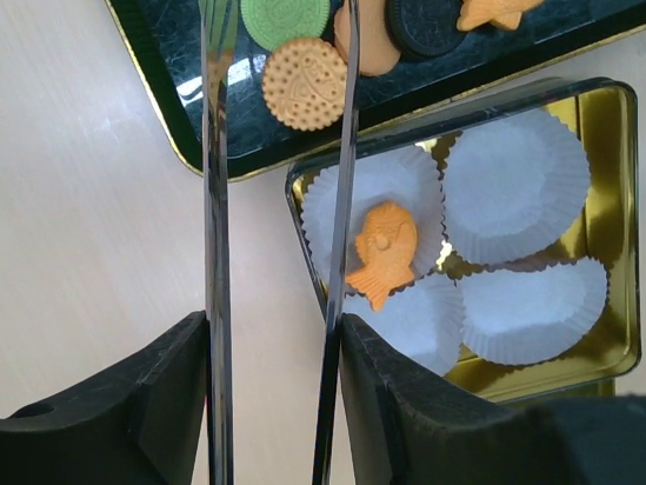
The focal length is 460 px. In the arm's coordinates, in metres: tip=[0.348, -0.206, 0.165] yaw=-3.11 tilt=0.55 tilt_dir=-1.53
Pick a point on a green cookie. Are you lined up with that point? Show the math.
Green cookie: pixel (282, 11)
Where the gripper would land: (285, 218)
Gap right in the picture ≈ 0.001 m
Gap up in the picture ≈ 0.112 m
Picture right, in the arm's axes = (cos(yaw), sin(yaw)) = (cos(-3.11), sin(-3.11)) = (-1.000, -0.032)
Picture up, in the arm's axes = (-sin(yaw), cos(yaw)) = (0.032, -1.000)
Move = gap right · picture right + gap up · picture up = 0.001 · (-1.000, -0.032) + 0.112 · (0.032, -1.000) = (0.003, -0.112) m
New position = tip + move = (0.348, -0.206) + (0.003, -0.112) = (0.351, -0.318) m
Distance to move = √(0.003² + (-0.112)²) = 0.112 m
Lined up (within 0.02 m)? 0.112 ≥ 0.02, so no
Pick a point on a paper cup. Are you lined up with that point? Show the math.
Paper cup: pixel (518, 170)
Where the gripper would land: (285, 218)
Gap right in the picture ≈ 0.137 m
Gap up in the picture ≈ 0.031 m
Picture right, in the arm's axes = (cos(yaw), sin(yaw)) = (cos(-3.11), sin(-3.11)) = (-1.000, -0.032)
Picture up, in the arm's axes = (-sin(yaw), cos(yaw)) = (0.032, -1.000)
Move = gap right · picture right + gap up · picture up = 0.137 · (-1.000, -0.032) + 0.031 · (0.032, -1.000) = (-0.136, -0.035) m
New position = tip + move = (0.348, -0.206) + (-0.136, -0.035) = (0.212, -0.241) m
Distance to move = √((-0.136)² + (-0.035)²) = 0.140 m
Lined up (within 0.02 m)? 0.140 ≥ 0.02, so no
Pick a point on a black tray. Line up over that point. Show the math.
Black tray: pixel (157, 13)
Where the gripper would land: (285, 218)
Gap right in the picture ≈ -0.066 m
Gap up in the picture ≈ 0.115 m
Picture right, in the arm's axes = (cos(yaw), sin(yaw)) = (cos(-3.11), sin(-3.11)) = (-1.000, -0.032)
Picture up, in the arm's axes = (-sin(yaw), cos(yaw)) = (0.032, -1.000)
Move = gap right · picture right + gap up · picture up = -0.066 · (-1.000, -0.032) + 0.115 · (0.032, -1.000) = (0.070, -0.113) m
New position = tip + move = (0.348, -0.206) + (0.070, -0.113) = (0.418, -0.319) m
Distance to move = √(0.070² + (-0.113)²) = 0.133 m
Lined up already (within 0.02 m)? 0.133 ≥ 0.02, so no
